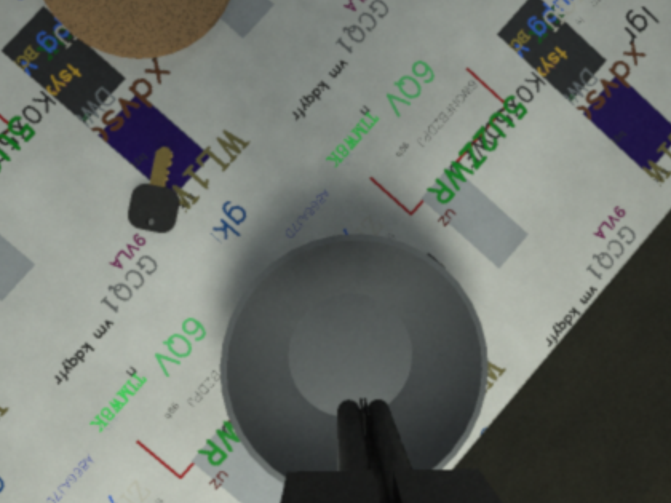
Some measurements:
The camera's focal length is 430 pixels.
(1) What is the distance between the camera and the bowl near (352,347)? (in inches) Use a full sentence.
Solution: The distance from the camera to the bowl near (352,347) is 8.9 inches.
(2) Checking: how far is the key near (155,198) from my camera right now? (in inches) Use a full sentence.
Solution: Looking through the camera, the key near (155,198) is about 8.9 inches away.
(3) how about the spot at pixel (13,233), is it farther than 20 inches from the camera
Yes or no?
Solution: No.
(4) Farther one, the spot at pixel (599,360) or the spot at pixel (406,249)? Use a full sentence.
Solution: Between the spot at pixel (599,360) and the spot at pixel (406,249), the object deeper in the scene is the spot at pixel (599,360).
(5) What's the camera depth reading for the spot at pixel (117,93)? (in inches) Use a full sentence.
Solution: Along the camera's viewing axis, the spot at pixel (117,93) is 9.1 inches out.
(6) What's the camera's distance to the spot at pixel (408,206)? (in inches) Use a full sentence.
Solution: From where the picture was taken, the spot at pixel (408,206) is about 9.3 inches away.
(7) Estimate the distance from the camera to the spot at pixel (456,368). (in inches) Use a full sentence.
Solution: The depth of the spot at pixel (456,368) is 8.4 inches.
(8) distance camera the spot at pixel (537,198)
(in inches) Use a full sentence.
Solution: The spot at pixel (537,198) sits 9.4 inches from the camera.
